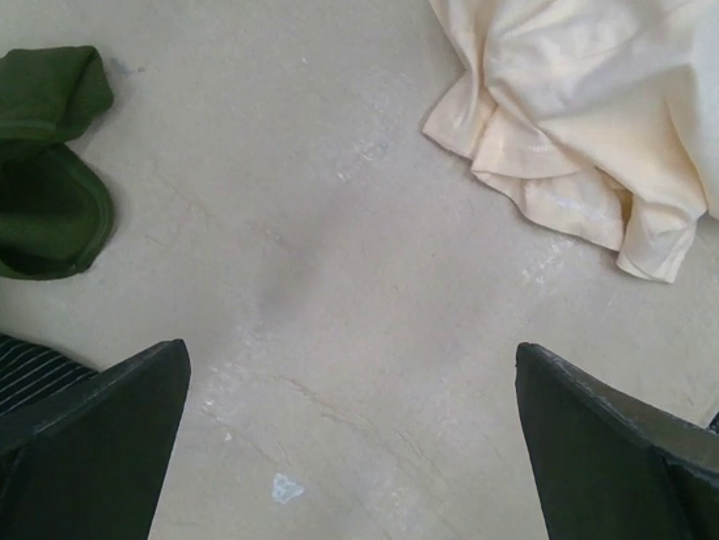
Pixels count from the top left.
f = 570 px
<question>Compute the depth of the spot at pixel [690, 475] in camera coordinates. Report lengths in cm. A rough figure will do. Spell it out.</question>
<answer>Seven centimetres.</answer>
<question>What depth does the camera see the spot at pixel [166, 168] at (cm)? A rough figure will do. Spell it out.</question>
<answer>Twenty-nine centimetres.</answer>
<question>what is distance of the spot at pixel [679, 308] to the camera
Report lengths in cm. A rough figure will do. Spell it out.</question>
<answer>Thirty centimetres.</answer>
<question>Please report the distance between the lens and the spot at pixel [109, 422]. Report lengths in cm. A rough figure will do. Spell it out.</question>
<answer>Eleven centimetres.</answer>
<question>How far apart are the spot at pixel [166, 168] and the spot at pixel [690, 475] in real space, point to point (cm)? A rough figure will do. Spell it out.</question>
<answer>Twenty-seven centimetres.</answer>
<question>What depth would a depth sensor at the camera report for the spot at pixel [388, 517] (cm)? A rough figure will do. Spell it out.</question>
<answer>Thirty-one centimetres.</answer>
